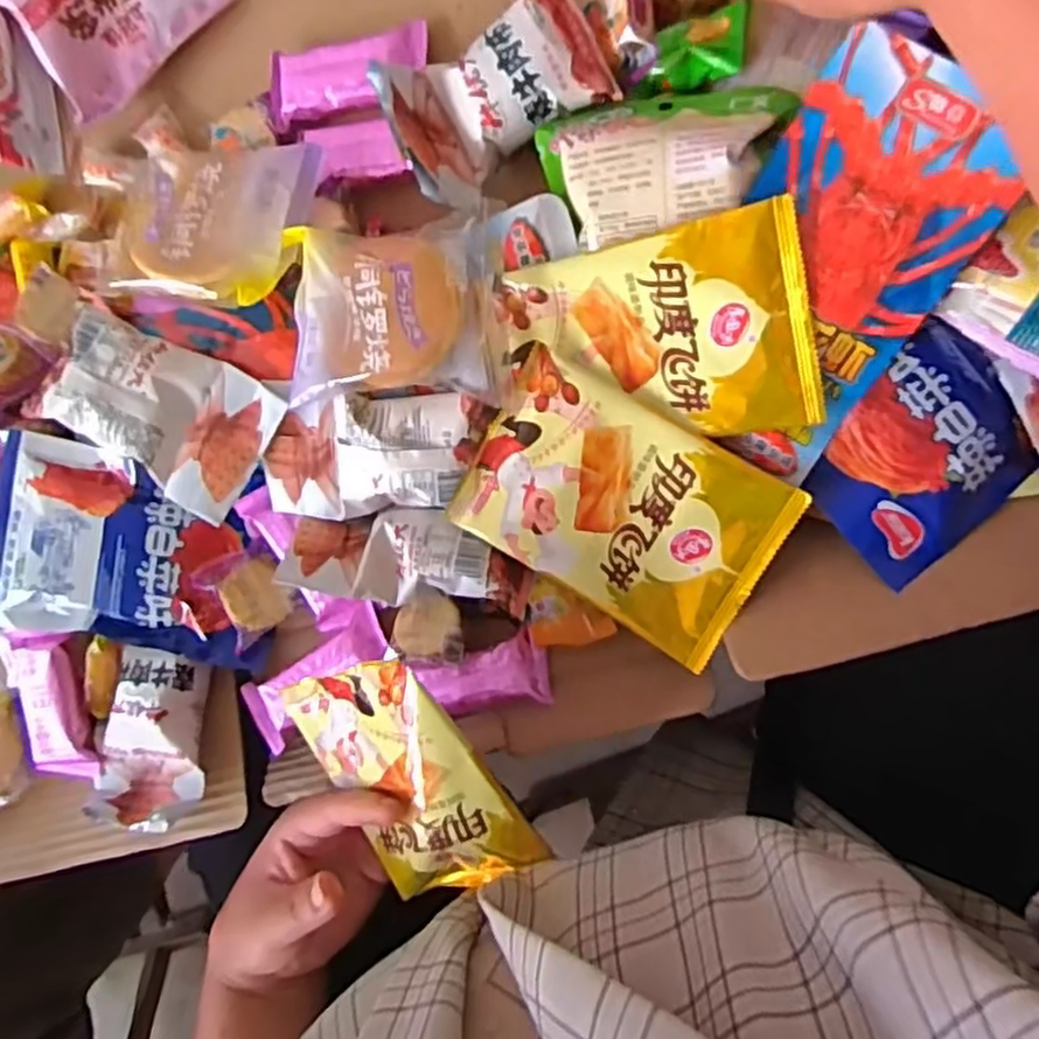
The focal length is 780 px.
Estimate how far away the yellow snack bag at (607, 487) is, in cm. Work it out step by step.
Edge pixels: (492, 421), (756, 586)
Physical size ≈ 15.6 cm
Size in pixels = √((756 − 492)² + (586 − 421)²) = 311 px
Depth = focal length × physical size / size in pixels = 780 × 15.6 / 311 = 39.1 cm
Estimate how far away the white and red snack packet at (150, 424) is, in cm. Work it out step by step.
Edge pixels: (67, 357), (259, 464)
Physical size ≈ 11.8 cm
Size in pixels = √((259 − 67)² + (464 − 357)²) = 220 px
Depth = focal length × physical size / size in pixels = 780 × 11.8 / 220 = 41.8 cm
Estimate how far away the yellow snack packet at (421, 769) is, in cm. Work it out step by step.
Edge pixels: (347, 669), (481, 885)
Physical size ≈ 12.8 cm
Size in pixels = √((481 − 347)² + (885 − 669)²) = 254 px
Depth = focal length × physical size / size in pixels = 780 × 12.8 / 254 = 39.3 cm
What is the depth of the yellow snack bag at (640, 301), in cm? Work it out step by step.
Edge pixels: (500, 315), (812, 315)
Physical size ≈ 15.0 cm
Size in pixels = 812 − 500 = 312 px
Depth = focal length × physical size / size in pixels = 780 × 15.0 / 312 = 37.5 cm
